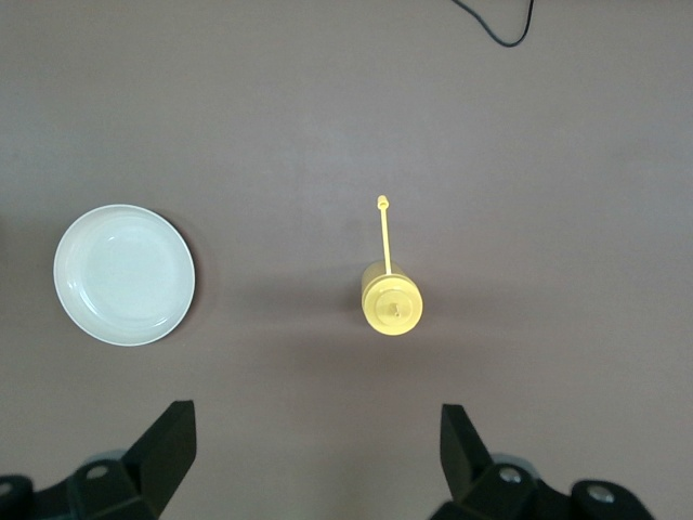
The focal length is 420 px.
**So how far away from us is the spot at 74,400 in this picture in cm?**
62.3

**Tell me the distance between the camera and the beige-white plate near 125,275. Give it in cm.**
59.6

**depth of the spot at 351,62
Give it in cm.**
56.7

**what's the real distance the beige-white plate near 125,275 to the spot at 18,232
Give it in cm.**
16.7

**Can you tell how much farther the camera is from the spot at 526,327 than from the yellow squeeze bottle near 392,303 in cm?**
17.4

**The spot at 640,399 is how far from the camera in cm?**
60.9

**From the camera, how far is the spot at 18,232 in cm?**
59.8

